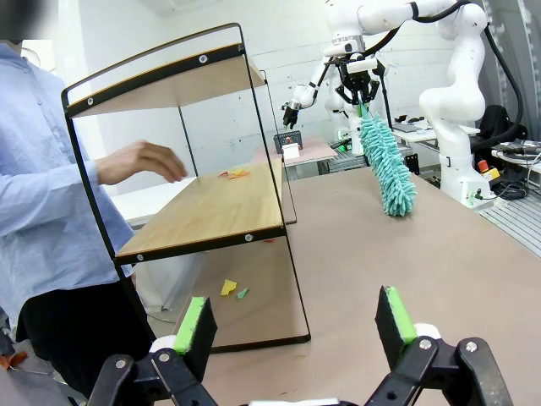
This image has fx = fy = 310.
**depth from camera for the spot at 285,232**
It's 0.31 m away.

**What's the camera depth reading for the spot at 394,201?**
Its depth is about 0.63 m.

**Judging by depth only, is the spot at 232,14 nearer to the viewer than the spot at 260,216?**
no

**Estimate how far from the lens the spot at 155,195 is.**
That's 1.42 m.

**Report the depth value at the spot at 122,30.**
Roughly 2.07 m from the viewpoint.

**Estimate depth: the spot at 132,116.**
I'd say 2.15 m.

